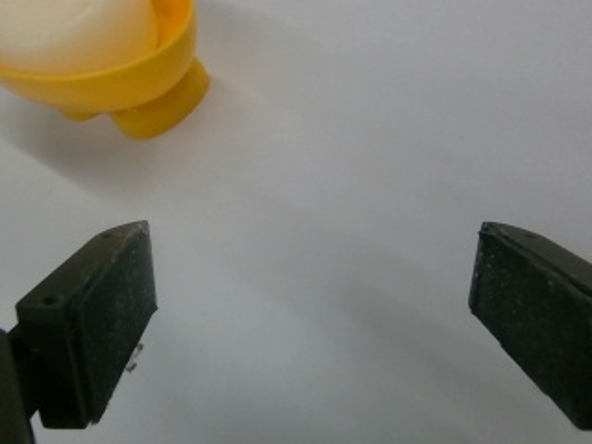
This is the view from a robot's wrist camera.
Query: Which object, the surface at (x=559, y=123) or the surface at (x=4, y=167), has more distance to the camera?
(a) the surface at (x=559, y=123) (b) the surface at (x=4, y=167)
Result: (b)
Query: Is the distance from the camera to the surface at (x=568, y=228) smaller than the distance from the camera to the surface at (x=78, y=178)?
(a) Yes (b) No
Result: (a)
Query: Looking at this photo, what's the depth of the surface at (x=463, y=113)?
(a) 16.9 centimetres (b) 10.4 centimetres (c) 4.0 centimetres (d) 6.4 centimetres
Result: (a)
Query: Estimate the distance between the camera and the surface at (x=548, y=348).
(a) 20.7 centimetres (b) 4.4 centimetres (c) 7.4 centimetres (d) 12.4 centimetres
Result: (c)
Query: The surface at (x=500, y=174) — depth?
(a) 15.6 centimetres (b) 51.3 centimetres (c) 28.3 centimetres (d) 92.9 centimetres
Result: (a)
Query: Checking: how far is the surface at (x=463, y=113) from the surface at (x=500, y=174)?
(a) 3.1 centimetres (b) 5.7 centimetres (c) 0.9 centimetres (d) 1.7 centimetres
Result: (a)
